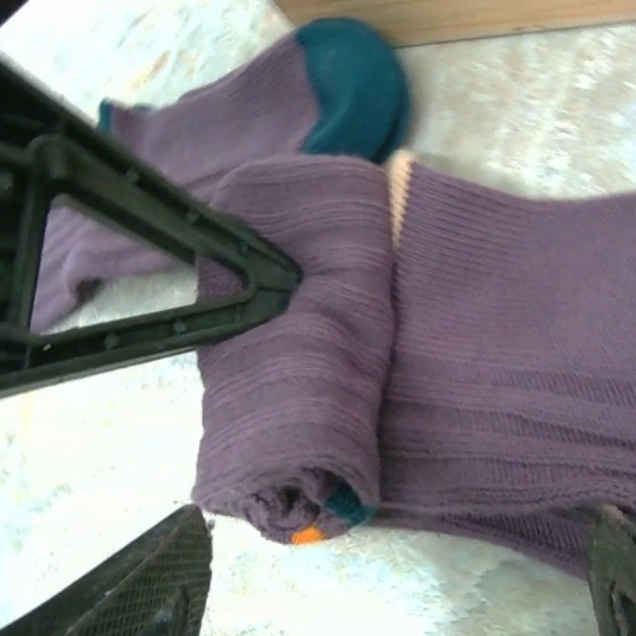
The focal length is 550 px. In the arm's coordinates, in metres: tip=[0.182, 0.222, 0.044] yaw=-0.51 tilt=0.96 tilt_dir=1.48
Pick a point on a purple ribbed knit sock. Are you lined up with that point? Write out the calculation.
Purple ribbed knit sock: pixel (621, 349)
Spot straight below the gripper: (472, 540)
Offset right in the picture ≈ 0.038 m
Offset up in the picture ≈ 0.037 m
Picture right, in the arm's axes = (cos(yaw), sin(yaw)) = (cos(-0.51), sin(-0.51)) = (0.873, -0.488)
Picture up, in the arm's axes = (-sin(yaw), cos(yaw)) = (0.488, 0.873)
Move = offset right × picture right + offset up × picture up = 0.038 × (0.873, -0.488) + 0.037 × (0.488, 0.873) = (0.051, 0.014) m
New position = tip + move = (0.182, 0.222) + (0.051, 0.014) = (0.233, 0.236) m
Distance to move = √(0.051² + 0.014²) = 0.053 m
Lined up (within 0.02 m)? 0.053 ≥ 0.02, so no
